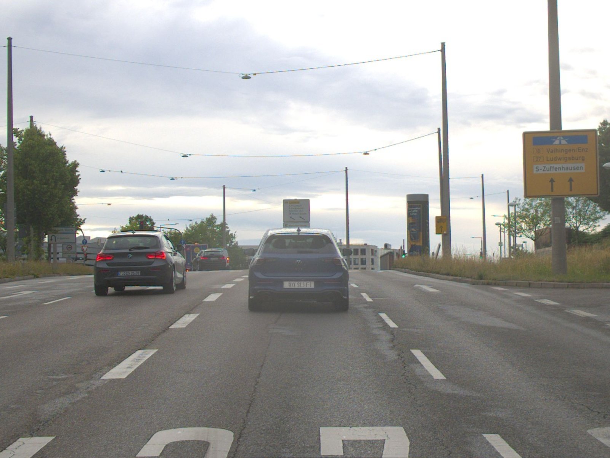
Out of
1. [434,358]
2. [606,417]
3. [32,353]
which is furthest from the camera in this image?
[32,353]

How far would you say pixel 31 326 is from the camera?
20.3 metres

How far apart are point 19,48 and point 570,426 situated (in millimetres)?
59624

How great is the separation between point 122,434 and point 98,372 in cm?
416

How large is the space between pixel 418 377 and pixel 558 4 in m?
24.2

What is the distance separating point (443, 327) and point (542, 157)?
17008mm

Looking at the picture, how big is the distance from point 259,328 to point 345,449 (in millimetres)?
10256

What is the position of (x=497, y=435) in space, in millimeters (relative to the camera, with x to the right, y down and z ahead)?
(1389, 1480, 9404)

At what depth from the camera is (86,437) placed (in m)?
9.37

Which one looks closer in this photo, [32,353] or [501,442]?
[501,442]

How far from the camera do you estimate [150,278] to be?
2811cm

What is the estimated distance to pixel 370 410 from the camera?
10737 millimetres

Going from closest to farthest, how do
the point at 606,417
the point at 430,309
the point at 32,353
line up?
1. the point at 606,417
2. the point at 32,353
3. the point at 430,309

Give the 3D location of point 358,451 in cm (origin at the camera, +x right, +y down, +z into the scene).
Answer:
(36, 148, 874)

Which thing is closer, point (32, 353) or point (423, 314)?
point (32, 353)

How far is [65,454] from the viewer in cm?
870

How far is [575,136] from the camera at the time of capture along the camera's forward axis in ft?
115

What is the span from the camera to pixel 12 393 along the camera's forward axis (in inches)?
471

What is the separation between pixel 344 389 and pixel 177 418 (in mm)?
2265

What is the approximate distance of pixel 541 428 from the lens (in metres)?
9.74

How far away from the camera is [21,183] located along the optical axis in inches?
3038

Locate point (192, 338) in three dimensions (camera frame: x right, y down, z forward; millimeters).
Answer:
(-1499, 1445, 17433)

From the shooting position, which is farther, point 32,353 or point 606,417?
point 32,353
